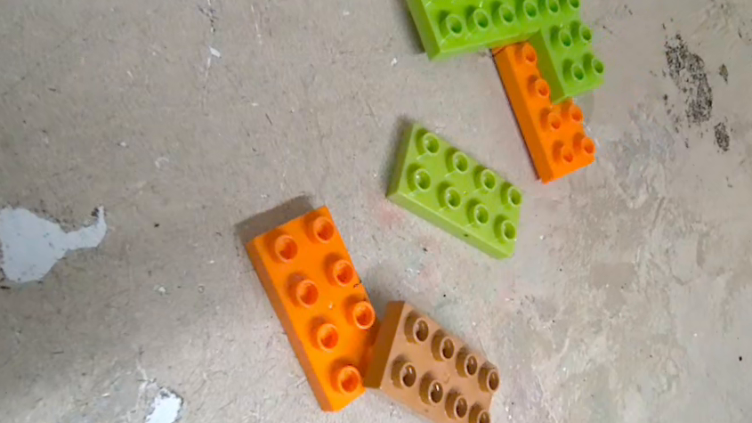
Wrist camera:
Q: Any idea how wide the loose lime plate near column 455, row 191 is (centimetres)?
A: 3.2 centimetres
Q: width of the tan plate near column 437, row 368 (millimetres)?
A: 32 millimetres
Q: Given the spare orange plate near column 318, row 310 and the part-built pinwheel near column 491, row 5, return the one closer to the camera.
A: the spare orange plate
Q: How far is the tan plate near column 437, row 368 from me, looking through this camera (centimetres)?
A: 22.6 centimetres
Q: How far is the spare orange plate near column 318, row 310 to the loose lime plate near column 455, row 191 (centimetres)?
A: 7.9 centimetres
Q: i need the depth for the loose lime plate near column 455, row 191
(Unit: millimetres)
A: 251 millimetres
